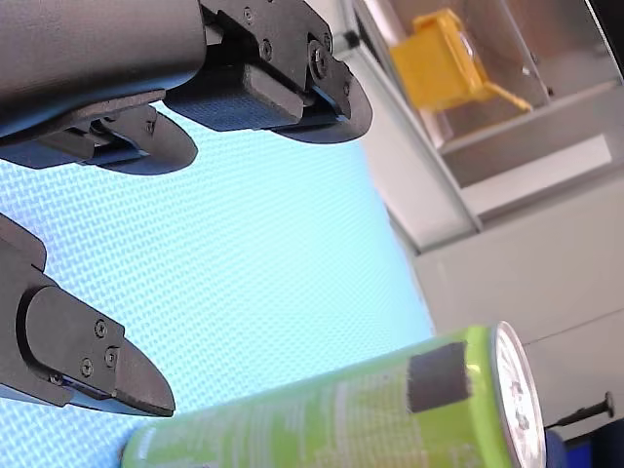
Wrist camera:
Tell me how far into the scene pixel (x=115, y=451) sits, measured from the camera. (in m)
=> About 0.23 m.
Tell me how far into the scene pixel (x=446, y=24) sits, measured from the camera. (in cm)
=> About 202 cm.
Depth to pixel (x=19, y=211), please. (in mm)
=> About 232 mm.
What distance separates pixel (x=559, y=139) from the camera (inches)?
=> About 97 in.
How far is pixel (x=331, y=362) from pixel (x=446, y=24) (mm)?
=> About 1929 mm.
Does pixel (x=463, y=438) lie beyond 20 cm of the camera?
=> No.
